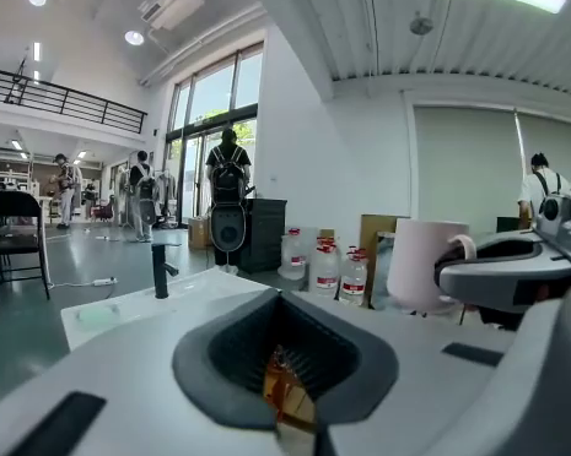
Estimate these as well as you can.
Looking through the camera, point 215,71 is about 353.7 cm away.
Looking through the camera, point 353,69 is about 183.9 cm away.
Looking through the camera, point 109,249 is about 207.0 cm away.
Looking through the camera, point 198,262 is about 217.4 cm away.
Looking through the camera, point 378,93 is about 200.5 cm away.
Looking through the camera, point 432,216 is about 211.8 cm away.
